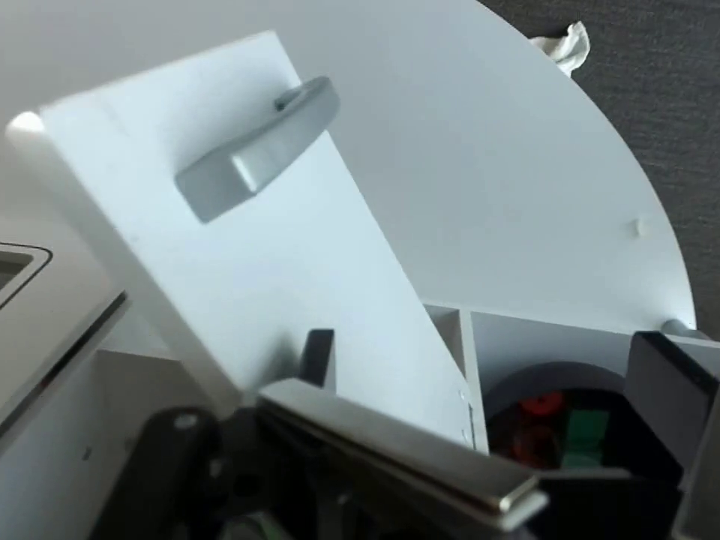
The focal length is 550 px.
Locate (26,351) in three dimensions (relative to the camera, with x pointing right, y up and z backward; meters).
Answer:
(-0.202, -0.049, -0.341)

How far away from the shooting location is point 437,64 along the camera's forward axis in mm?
427

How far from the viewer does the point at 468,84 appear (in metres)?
0.431

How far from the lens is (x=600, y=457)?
458 millimetres

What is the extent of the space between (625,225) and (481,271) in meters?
0.129

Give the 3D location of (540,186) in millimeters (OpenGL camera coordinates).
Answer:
(153, 71, -461)

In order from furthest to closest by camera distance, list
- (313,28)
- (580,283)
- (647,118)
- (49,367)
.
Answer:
(647,118), (580,283), (313,28), (49,367)

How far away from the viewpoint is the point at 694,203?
1.205 m

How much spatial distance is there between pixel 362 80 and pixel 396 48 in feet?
0.117

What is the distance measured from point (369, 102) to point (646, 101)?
2.995 feet

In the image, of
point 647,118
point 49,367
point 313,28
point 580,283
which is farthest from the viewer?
point 647,118

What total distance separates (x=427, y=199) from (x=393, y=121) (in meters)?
0.073

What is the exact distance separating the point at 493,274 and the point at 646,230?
136 mm

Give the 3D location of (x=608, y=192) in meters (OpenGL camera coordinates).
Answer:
(0.210, 0.066, -0.458)

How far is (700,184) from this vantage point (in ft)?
3.880

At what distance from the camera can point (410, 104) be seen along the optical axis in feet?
1.452

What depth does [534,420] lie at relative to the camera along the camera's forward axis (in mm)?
463

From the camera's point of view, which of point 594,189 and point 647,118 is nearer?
point 594,189

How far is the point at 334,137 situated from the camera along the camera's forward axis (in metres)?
0.461

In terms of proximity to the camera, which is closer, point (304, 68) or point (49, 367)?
point (49, 367)

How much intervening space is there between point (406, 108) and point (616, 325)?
0.284 m

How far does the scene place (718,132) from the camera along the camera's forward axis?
112.6 cm

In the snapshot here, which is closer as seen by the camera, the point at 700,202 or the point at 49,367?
the point at 49,367
